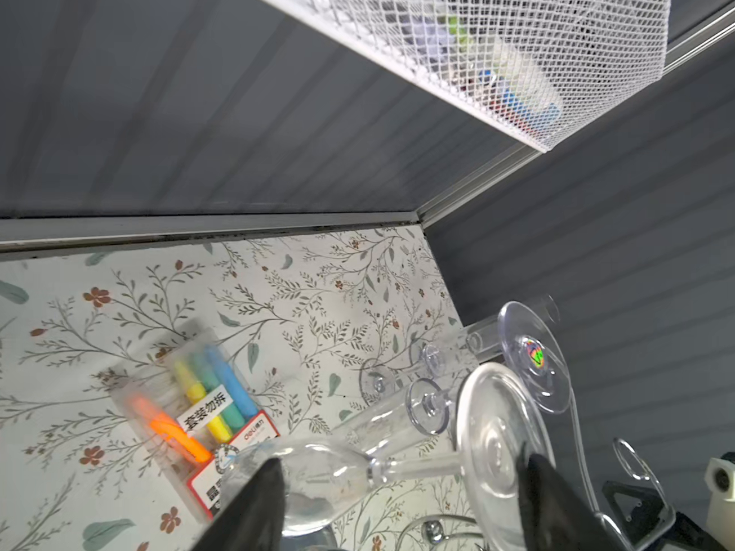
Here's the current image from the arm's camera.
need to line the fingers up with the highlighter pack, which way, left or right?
left
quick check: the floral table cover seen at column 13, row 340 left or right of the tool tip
left
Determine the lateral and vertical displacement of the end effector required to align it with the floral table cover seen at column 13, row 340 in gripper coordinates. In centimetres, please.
left: 29.9, then down: 9.6
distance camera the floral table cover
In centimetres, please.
29.4
